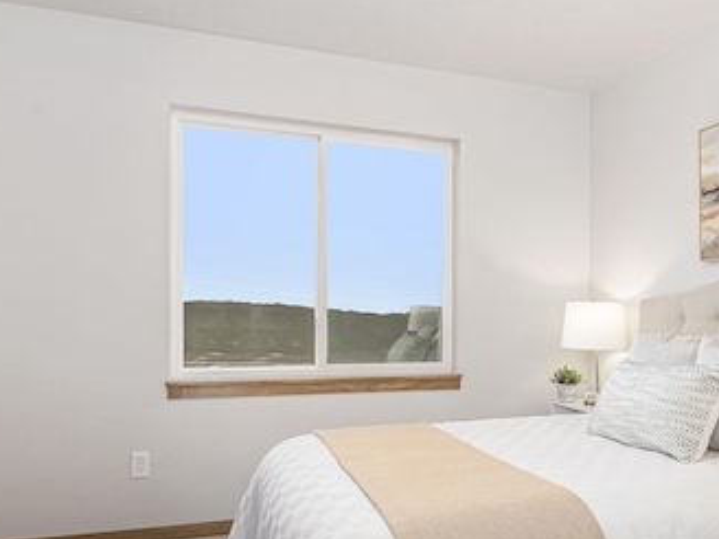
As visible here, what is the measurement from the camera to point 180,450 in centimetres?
346

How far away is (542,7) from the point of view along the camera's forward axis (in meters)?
3.05

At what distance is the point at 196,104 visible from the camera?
3598 millimetres

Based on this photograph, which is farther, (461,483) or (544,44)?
(544,44)

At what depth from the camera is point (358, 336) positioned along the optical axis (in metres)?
3.88

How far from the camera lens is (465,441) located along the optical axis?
2.42 meters

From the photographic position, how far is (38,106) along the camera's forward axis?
135 inches

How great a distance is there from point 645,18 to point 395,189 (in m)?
1.62

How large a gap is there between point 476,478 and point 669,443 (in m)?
0.74

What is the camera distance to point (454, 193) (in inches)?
157

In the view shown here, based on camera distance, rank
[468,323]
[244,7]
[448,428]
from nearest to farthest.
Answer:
[448,428] → [244,7] → [468,323]

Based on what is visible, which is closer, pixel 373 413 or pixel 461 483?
pixel 461 483

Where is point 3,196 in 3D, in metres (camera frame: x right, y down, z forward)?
(-1.60, -0.32, 3.38)

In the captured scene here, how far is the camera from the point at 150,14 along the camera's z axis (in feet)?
11.3

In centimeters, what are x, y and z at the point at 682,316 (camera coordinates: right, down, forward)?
(159, 23, 306)

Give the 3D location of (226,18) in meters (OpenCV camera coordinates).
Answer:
(-0.60, -1.19, 3.42)

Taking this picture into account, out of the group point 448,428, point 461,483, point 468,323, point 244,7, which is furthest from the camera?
point 468,323

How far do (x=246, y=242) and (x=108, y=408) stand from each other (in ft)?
3.57

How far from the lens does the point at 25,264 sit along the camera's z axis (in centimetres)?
338

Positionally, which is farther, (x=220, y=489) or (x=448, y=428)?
(x=220, y=489)

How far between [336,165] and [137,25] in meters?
1.17

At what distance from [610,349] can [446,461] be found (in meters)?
1.86

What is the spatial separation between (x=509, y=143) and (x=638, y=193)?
2.76 ft
